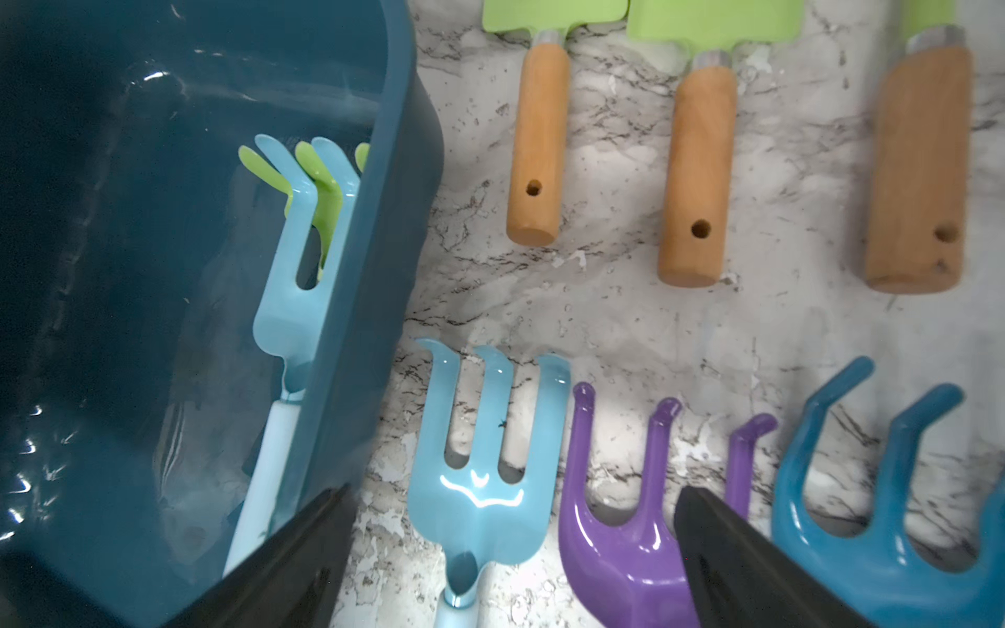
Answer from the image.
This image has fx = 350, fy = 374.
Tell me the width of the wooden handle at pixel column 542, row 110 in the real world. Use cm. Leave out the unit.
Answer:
2.1
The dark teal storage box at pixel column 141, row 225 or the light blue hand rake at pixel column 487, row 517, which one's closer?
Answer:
light blue hand rake
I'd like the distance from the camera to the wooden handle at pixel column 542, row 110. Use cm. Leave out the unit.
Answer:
14.8
